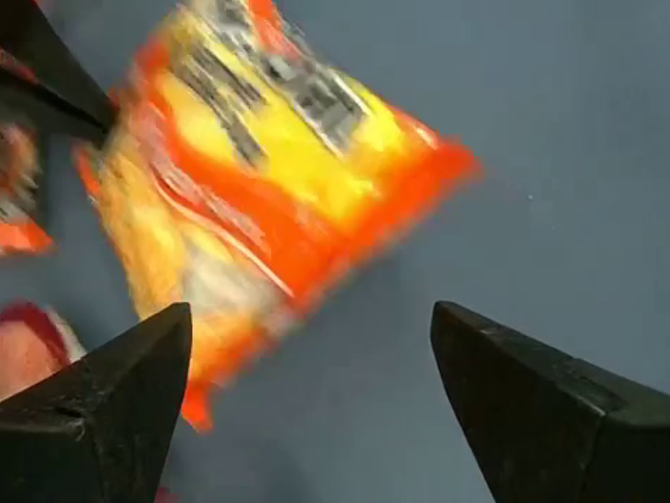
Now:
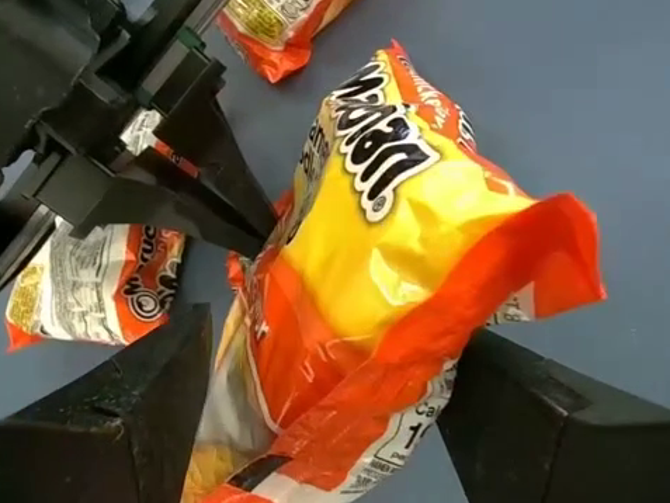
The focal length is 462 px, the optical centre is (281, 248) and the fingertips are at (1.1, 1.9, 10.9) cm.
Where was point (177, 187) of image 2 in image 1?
[3, 80]
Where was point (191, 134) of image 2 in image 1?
[4, 24]
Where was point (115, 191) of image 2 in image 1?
out of view
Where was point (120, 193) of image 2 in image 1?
out of view
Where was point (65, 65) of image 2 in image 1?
out of view
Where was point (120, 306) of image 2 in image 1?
out of view
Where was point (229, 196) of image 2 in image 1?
[56, 87]
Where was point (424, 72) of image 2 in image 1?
out of view
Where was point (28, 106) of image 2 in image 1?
out of view
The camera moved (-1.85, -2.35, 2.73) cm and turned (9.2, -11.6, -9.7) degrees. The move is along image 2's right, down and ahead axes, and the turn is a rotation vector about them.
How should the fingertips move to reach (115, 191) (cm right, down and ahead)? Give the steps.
In image 1: out of view, so can't triangulate
Estimated depth ≈ 14.2 cm
Right of the camera = (x - centre x) · depth / focal length = (115 - 281) · 14.2 / 462 = -5.1 cm
Down from the camera = (y - centre y) · depth / focal length = (191 - 248) · 14.2 / 462 = -1.8 cm
From the fingertips = (right, down, depth) - fingertips = (-5.1, -1.8, 14.2) - (1.1, 1.9, 10.9) = (-6.2, -3.7, 3.3) cm
Would the fingertips close on that exact spot? no
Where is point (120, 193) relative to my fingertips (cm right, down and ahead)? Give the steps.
In image 1: out of view, so can't triangulate
Estimated depth ≈ 14.3 cm
Right of the camera = (x - centre x) · depth / focal length = (120 - 281) · 14.3 / 462 = -5.0 cm
Down from the camera = (y - centre y) · depth / focal length = (193 - 248) · 14.3 / 462 = -1.7 cm
From the fingertips = (right, down, depth) - fingertips = (-5.0, -1.7, 14.3) - (1.1, 1.9, 10.9) = (-6.1, -3.6, 3.4) cm
Would the fingertips close on that exact spot? no
